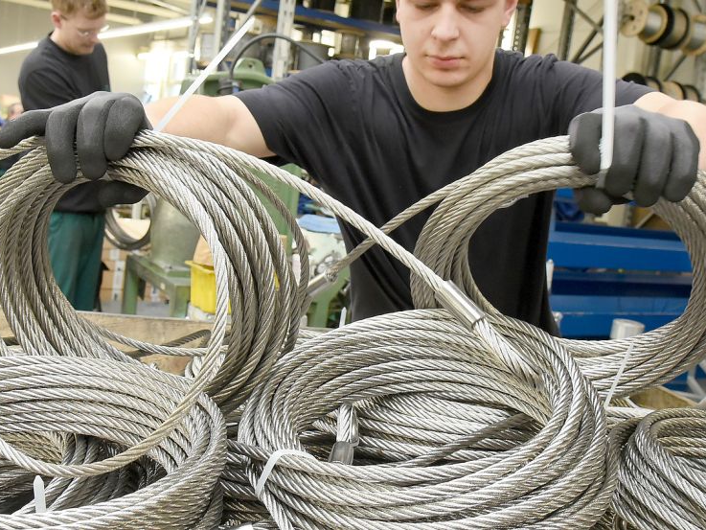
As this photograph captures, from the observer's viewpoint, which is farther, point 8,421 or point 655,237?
point 655,237

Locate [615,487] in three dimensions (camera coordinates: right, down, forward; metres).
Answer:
(0.31, 0.26, 0.84)

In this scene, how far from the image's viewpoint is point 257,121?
4.66ft

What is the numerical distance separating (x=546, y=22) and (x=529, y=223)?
6.57m

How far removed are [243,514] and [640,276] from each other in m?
3.28

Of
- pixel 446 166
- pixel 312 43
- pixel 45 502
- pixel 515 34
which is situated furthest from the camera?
pixel 515 34

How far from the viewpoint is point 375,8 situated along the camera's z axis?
510 centimetres

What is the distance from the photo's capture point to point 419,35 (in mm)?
1305

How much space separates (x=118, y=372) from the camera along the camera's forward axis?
877 millimetres

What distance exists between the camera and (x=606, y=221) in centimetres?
649

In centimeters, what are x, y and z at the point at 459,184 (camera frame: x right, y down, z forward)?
(14, -11, 93)

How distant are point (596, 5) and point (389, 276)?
233 inches

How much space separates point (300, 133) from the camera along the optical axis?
1472 mm

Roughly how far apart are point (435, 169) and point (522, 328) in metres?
0.53

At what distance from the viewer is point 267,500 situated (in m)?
0.77

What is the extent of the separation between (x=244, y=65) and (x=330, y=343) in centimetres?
272

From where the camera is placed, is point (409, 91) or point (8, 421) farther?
point (409, 91)

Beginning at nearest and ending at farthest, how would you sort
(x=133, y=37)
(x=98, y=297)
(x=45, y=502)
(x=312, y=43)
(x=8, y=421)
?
1. (x=45, y=502)
2. (x=8, y=421)
3. (x=98, y=297)
4. (x=312, y=43)
5. (x=133, y=37)

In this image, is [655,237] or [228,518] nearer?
[228,518]

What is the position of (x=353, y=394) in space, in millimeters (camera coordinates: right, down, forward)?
(2, 184, 1015)

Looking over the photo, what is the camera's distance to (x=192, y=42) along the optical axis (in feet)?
14.2

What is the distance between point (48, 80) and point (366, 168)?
64.5 inches

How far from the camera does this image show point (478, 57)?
4.33ft
